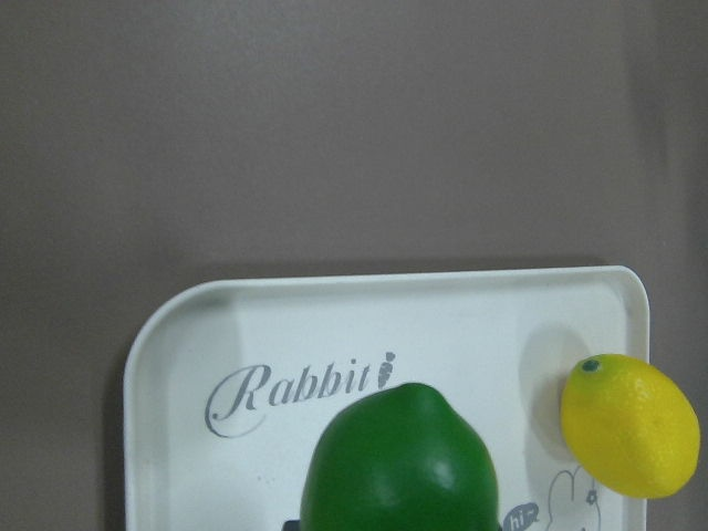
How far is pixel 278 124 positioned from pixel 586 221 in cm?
20.6

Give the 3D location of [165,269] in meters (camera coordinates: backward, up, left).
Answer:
(-0.189, 0.000, 0.069)

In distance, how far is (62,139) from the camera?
0.561ft

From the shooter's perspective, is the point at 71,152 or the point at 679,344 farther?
the point at 679,344

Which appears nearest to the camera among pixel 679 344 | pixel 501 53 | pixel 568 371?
pixel 501 53

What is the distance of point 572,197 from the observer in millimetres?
308

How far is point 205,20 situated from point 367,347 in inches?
5.89

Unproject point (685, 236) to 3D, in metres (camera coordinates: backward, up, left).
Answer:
(-0.376, 0.024, -0.242)

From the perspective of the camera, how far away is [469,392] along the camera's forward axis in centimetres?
26.6

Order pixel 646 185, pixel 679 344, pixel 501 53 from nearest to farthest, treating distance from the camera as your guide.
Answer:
pixel 501 53 → pixel 646 185 → pixel 679 344

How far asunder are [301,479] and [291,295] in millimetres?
78

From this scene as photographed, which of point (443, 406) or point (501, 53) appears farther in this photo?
point (501, 53)

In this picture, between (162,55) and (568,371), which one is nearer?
(162,55)

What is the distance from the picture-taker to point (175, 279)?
19.1 cm

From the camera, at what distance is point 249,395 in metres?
0.205

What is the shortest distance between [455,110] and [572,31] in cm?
11.0

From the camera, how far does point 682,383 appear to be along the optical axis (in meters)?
0.378

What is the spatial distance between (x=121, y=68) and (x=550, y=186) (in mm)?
229

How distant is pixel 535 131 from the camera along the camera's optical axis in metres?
0.290

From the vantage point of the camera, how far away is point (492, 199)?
0.274 metres

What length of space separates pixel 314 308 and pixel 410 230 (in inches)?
2.46

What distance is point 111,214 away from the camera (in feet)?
0.588

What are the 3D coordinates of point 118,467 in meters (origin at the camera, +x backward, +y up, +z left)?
(-0.182, -0.071, 0.084)
